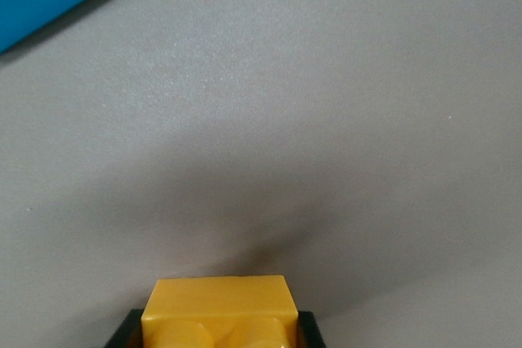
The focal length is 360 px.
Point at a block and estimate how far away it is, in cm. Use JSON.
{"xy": [214, 330], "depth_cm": 13.7}
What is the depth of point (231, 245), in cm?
17.2
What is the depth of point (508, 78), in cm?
16.9
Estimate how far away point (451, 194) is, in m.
0.18
